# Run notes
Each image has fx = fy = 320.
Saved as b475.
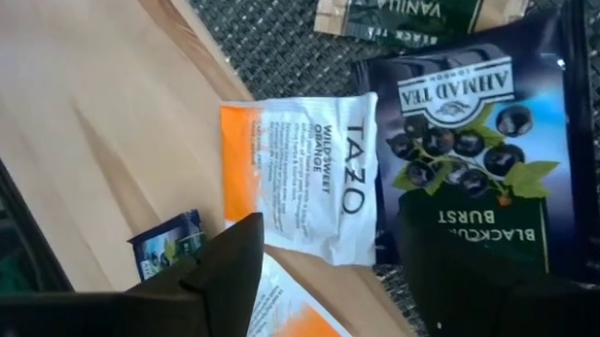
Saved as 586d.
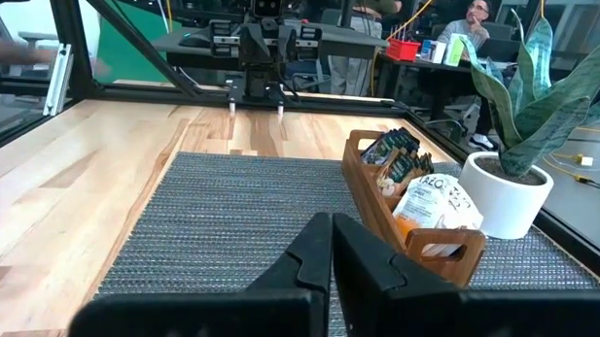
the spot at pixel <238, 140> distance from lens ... 51 cm.
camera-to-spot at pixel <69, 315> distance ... 22 cm.
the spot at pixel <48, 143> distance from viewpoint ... 43 cm.
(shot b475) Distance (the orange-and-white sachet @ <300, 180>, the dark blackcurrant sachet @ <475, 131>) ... 7 cm.
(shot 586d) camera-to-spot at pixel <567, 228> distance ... 37 cm.
